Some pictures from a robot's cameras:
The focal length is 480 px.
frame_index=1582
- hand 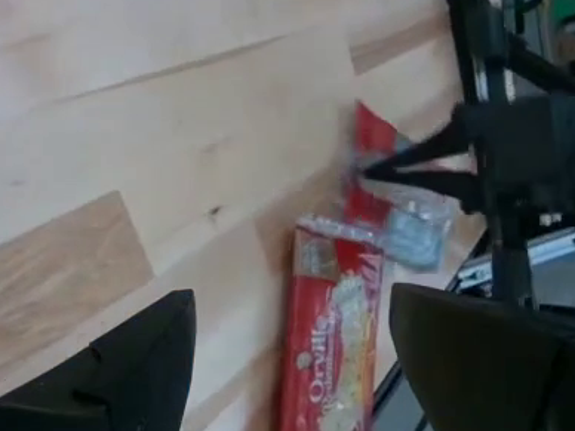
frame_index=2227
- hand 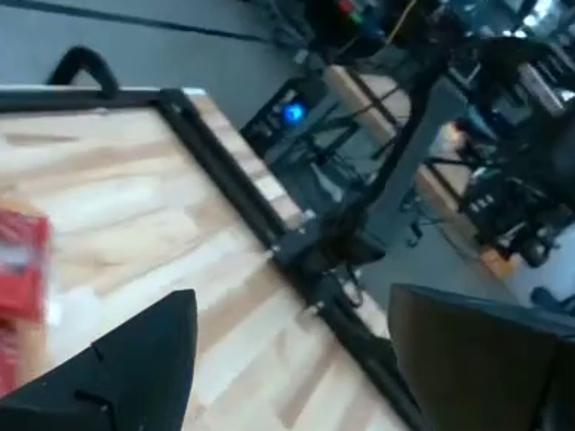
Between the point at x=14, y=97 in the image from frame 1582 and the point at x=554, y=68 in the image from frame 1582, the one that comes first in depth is the point at x=14, y=97 in the image from frame 1582.
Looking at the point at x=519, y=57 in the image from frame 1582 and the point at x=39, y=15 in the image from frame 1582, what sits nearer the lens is the point at x=39, y=15 in the image from frame 1582.
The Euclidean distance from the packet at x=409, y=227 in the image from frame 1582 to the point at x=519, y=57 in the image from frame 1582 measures 0.27 m.
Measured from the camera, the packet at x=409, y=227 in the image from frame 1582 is 0.40 m away.
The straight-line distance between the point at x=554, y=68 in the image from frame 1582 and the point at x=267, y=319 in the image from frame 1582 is 0.41 m.
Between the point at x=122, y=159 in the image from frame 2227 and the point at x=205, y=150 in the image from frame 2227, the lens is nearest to the point at x=122, y=159 in the image from frame 2227.
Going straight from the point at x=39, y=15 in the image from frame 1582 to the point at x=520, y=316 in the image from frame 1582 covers 0.22 m.
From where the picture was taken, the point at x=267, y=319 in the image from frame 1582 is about 0.32 m away.
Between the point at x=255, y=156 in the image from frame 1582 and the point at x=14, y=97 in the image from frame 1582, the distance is 0.16 m.
